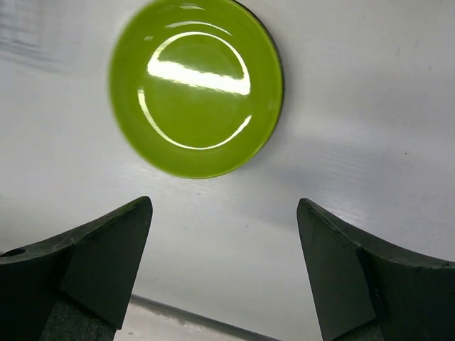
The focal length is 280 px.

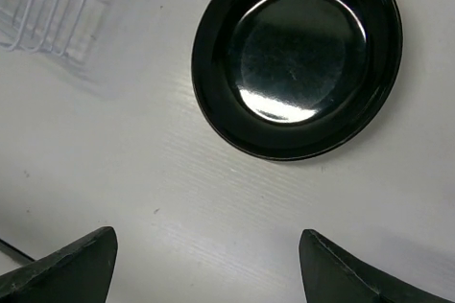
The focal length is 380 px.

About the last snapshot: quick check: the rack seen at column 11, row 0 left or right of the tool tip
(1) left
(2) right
1
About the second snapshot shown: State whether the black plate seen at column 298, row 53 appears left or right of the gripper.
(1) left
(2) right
2
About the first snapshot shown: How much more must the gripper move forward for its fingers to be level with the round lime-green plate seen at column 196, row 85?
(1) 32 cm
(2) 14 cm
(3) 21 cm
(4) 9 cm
2
